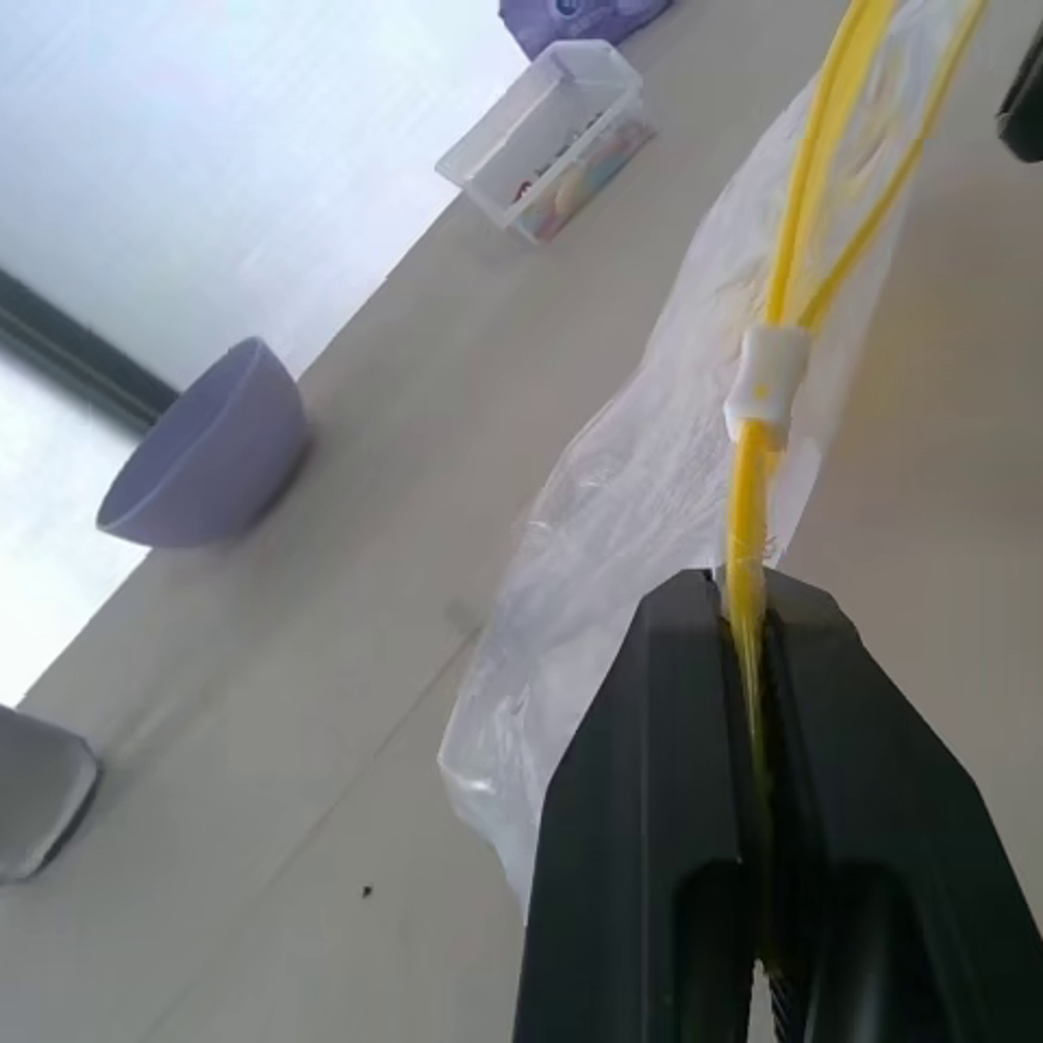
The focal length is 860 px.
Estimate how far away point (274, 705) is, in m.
0.355
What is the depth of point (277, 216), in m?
0.794
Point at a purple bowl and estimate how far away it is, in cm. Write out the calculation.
Position in the image: (222, 450)
Edges: (135, 541), (294, 381)
Size in pixels = sqrt((294 - 135)^2 + (541 - 381)^2) = 226 px
Real size ≈ 12.2 cm
Distance from the camera = focal length * real size / size in pixels = 860 * 12.2 / 226 = 46.4 cm
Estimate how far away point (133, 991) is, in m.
0.292
